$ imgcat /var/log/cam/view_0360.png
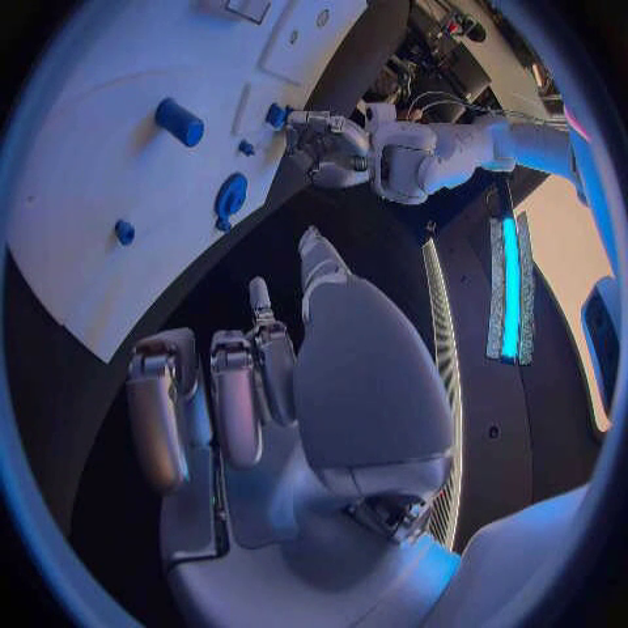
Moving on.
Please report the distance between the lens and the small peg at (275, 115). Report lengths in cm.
16.9 cm
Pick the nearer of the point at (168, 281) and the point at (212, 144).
the point at (212, 144)
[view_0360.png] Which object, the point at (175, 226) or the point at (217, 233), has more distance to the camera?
the point at (217, 233)
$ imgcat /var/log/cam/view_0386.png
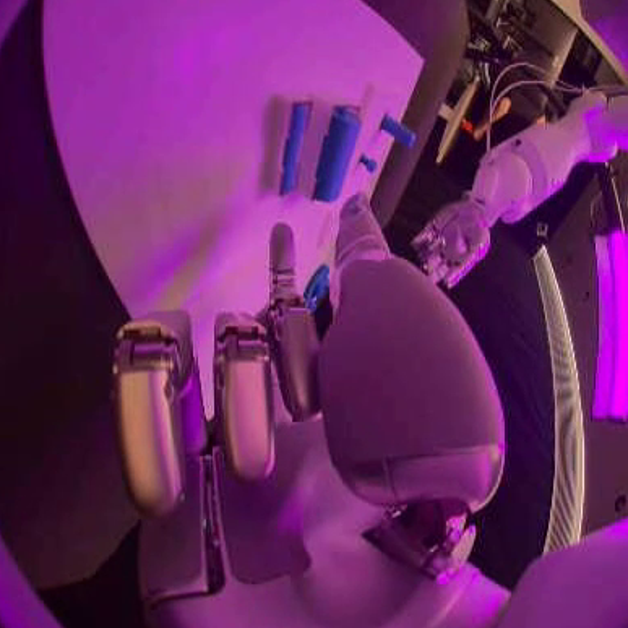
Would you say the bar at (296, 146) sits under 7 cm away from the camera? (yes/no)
no
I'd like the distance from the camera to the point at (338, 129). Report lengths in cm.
13.0 cm
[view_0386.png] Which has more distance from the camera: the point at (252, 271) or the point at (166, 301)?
the point at (252, 271)
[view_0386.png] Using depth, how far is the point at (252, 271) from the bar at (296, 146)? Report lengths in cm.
9.9 cm
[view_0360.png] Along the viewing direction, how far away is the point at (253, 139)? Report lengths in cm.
19.0 cm
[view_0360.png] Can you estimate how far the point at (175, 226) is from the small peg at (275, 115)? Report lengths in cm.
16.6 cm
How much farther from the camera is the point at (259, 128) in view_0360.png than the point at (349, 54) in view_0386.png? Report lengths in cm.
6.4 cm
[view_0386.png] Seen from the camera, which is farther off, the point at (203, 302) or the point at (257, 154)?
the point at (203, 302)
